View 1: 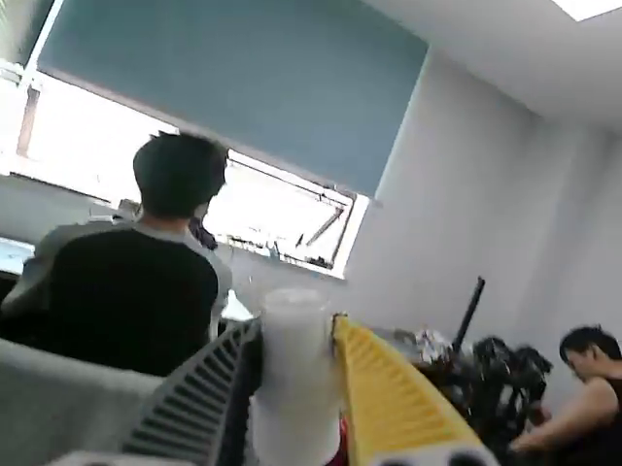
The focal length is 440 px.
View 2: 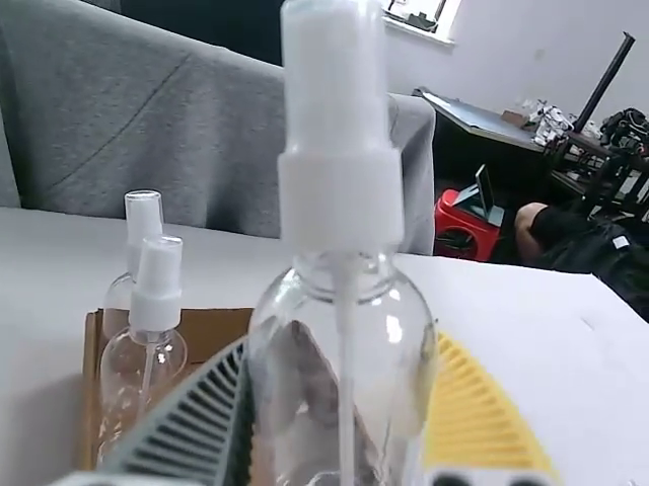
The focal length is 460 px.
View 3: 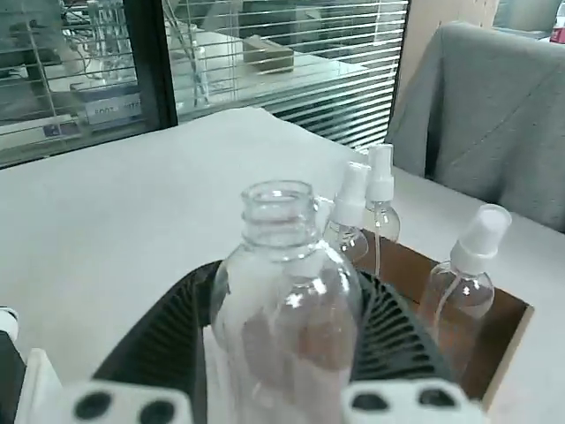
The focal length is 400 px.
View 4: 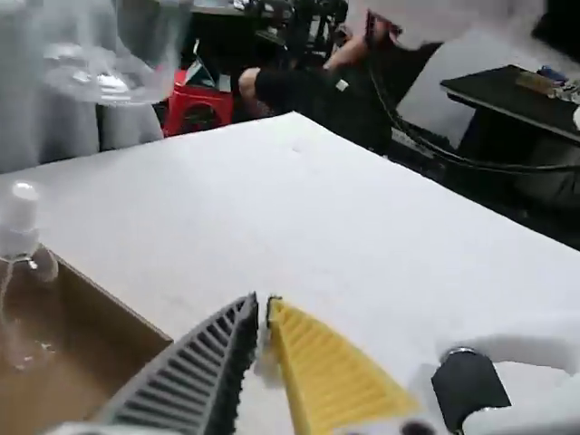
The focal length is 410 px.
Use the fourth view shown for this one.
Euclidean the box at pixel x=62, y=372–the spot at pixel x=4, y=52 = 1.1 feet
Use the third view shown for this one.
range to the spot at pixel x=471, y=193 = 2.0 feet
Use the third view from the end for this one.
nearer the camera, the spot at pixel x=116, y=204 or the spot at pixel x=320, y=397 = The spot at pixel x=320, y=397
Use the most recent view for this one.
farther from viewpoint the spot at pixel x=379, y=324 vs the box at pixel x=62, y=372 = The spot at pixel x=379, y=324
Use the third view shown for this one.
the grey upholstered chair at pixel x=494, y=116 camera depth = 1.7 feet
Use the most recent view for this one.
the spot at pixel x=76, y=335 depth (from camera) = 1.1 feet
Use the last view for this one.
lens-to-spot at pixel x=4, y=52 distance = 1.4 feet
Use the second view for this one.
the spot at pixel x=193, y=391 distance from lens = 0.3 feet
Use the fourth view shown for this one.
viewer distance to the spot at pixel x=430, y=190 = 2.1 feet
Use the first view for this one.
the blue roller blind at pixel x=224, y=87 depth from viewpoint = 7.0 feet
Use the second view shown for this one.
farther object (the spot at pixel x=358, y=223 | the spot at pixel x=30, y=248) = The spot at pixel x=30, y=248
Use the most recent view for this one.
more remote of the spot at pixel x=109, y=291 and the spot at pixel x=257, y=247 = The spot at pixel x=257, y=247
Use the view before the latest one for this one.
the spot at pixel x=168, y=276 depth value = 1.4 feet
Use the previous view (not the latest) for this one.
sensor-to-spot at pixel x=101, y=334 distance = 1.2 feet
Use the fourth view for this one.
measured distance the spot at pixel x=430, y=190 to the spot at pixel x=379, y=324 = 1.0 feet
